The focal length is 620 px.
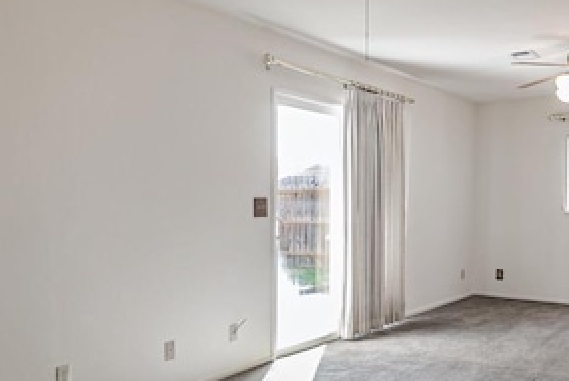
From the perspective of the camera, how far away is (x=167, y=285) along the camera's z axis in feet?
13.0

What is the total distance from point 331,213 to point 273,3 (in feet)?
6.51

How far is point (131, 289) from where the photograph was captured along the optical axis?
3.77m

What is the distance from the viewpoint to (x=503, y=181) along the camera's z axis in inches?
291

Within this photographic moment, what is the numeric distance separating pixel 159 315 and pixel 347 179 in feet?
6.84

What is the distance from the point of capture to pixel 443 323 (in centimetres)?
586

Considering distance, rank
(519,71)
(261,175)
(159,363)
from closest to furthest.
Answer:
(159,363) < (261,175) < (519,71)

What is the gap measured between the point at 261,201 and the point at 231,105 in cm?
72

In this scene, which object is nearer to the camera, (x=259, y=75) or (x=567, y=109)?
(x=259, y=75)

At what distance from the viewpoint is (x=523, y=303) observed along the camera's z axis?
686cm

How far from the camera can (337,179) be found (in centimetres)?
536

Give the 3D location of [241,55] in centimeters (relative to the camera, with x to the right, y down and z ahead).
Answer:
(-28, -94, 448)

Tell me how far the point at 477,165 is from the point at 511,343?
3104mm

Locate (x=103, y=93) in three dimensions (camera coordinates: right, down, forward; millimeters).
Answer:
(-986, -536, 3661)

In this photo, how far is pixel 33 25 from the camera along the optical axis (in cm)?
336

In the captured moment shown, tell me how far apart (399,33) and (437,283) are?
326cm

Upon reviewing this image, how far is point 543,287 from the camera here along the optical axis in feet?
23.0

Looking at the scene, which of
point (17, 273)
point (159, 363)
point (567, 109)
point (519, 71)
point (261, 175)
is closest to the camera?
point (17, 273)

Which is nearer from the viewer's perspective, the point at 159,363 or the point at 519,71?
the point at 159,363

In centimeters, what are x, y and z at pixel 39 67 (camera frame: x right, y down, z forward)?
(-122, -62, 338)

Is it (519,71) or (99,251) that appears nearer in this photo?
(99,251)

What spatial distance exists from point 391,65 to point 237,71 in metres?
1.91

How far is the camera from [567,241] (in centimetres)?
682
